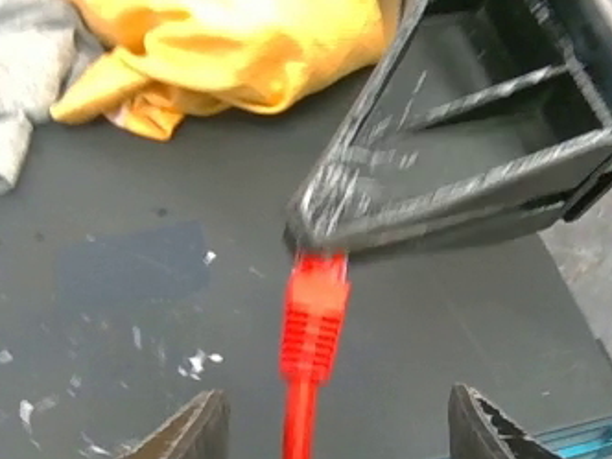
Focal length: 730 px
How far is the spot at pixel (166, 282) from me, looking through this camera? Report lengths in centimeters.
38.3 centimeters
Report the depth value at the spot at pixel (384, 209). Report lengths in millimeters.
167 millimeters
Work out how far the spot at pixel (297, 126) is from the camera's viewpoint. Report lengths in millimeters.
458 millimeters
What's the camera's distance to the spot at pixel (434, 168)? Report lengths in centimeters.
17.5 centimeters
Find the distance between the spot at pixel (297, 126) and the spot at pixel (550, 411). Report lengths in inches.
9.2 inches
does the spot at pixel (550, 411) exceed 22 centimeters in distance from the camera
yes
